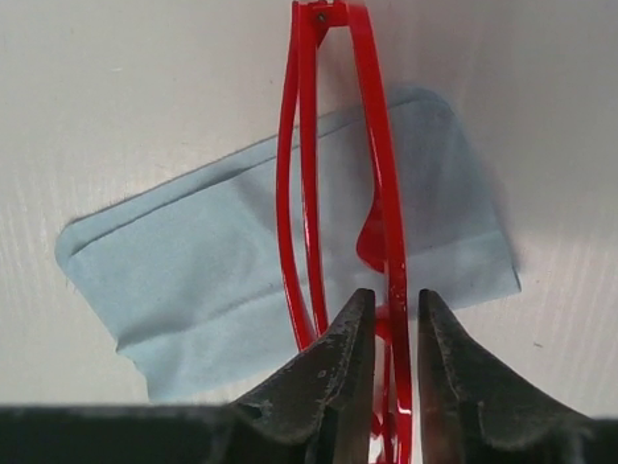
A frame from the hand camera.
Tell me: the spot at pixel (118, 358) or the spot at pixel (410, 53), which is nearer the camera?
[A] the spot at pixel (410, 53)
[B] the spot at pixel (118, 358)
[A] the spot at pixel (410, 53)
Which is closer to where the photo was taken from, the spot at pixel (494, 114) or the spot at pixel (210, 187)?
[A] the spot at pixel (210, 187)
[B] the spot at pixel (494, 114)
[B] the spot at pixel (494, 114)
How far does the camera sit from the spot at pixel (390, 311)?
[A] 20.9 centimeters
[B] 9.7 centimeters
[C] 14.2 centimeters
[D] 6.6 centimeters
[C] 14.2 centimeters
Give me the depth of the spot at pixel (258, 369).
[A] 19.8 centimeters
[B] 4.8 centimeters
[C] 7.7 centimeters
[D] 12.4 centimeters
[A] 19.8 centimeters
